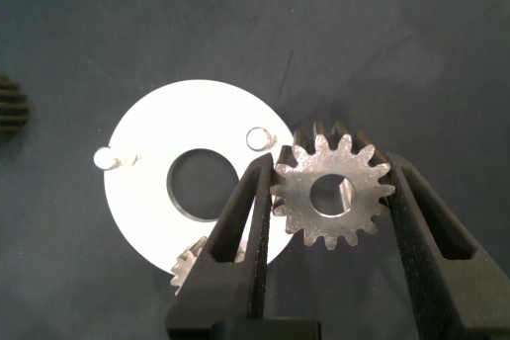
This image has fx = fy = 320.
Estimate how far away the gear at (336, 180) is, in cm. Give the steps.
True size ≈ 3.8 cm
Endpoints: (304, 232), (363, 139)
Size in the image = √((363 − 304)² + (232 − 139)²) = 110 px
Depth = focal length × true size ÷ size in the image = 320 × 3.8 ÷ 110 = 11.1 cm
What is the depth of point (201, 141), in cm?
21.1
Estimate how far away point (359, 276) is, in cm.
22.6
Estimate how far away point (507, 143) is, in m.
0.205
